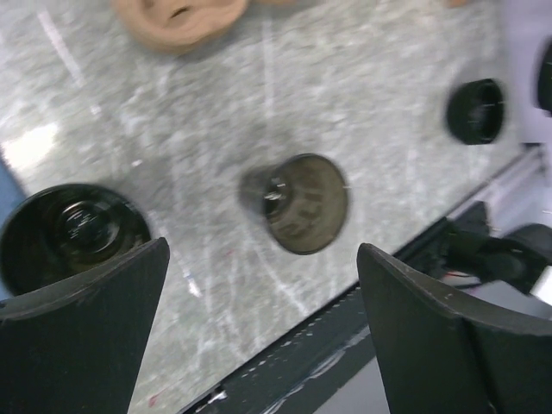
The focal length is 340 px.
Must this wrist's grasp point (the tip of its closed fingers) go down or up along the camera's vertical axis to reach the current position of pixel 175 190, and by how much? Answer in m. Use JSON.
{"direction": "up", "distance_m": 0.036}

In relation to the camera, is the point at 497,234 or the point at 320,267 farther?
the point at 497,234

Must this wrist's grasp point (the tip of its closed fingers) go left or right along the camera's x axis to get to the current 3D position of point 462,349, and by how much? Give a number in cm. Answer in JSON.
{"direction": "right", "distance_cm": 4.3}

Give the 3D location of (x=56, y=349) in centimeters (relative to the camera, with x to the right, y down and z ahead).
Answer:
(-4.9, 3.2, 7.6)

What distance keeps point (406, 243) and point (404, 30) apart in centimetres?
29.1

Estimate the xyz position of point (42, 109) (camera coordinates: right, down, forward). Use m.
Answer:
(-0.192, -0.082, 0.276)

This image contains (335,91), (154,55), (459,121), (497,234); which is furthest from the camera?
(497,234)

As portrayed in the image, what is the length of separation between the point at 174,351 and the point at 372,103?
0.373 meters

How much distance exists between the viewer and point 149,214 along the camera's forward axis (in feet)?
1.064

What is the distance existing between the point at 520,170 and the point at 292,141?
0.473 meters

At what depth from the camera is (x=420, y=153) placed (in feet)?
1.577

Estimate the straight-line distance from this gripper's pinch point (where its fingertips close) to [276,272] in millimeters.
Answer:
254

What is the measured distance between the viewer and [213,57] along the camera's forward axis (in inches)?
13.11

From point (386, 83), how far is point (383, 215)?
0.174 m

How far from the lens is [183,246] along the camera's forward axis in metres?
0.343

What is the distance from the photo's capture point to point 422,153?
1.580ft

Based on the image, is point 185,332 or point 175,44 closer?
point 175,44

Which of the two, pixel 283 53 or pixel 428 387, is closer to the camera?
pixel 428 387

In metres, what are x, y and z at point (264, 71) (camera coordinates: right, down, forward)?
(-0.011, -0.147, 0.359)

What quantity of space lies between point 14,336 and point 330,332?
42.3cm

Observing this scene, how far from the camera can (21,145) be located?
0.892 ft

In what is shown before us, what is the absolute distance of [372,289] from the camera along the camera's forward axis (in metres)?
0.127

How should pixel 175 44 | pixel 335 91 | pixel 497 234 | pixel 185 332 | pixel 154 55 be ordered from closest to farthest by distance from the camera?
pixel 175 44, pixel 154 55, pixel 185 332, pixel 335 91, pixel 497 234

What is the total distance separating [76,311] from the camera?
8.3cm

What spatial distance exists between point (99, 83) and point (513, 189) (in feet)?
2.156

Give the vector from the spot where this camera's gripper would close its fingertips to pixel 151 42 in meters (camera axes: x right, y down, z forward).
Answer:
(-0.089, -0.145, 0.107)

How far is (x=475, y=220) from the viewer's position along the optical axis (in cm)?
54.8
